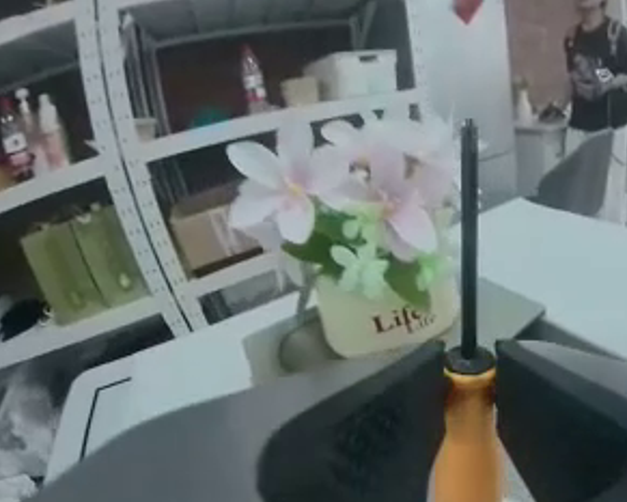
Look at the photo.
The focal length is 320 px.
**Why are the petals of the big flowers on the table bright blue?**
They aren't blue; they're pale pink.

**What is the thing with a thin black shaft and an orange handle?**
It is a screwdriver.

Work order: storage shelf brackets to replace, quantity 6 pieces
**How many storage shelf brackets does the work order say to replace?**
6 pieces

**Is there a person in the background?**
Yes, at the upper right.

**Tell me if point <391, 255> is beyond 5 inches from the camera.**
Yes.

